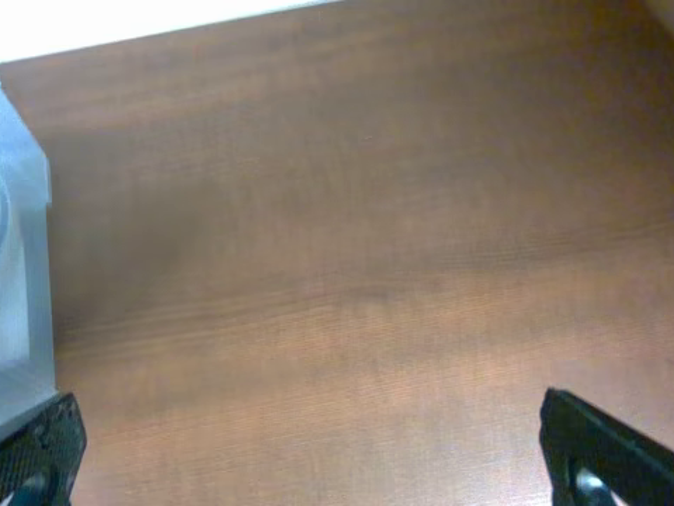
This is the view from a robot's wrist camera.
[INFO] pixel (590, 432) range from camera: 8 centimeters
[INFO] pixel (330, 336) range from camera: 41 centimeters
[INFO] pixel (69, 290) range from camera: 42 centimeters
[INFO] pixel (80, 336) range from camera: 40 centimeters
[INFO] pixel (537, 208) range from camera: 47 centimeters
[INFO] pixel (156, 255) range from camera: 44 centimeters
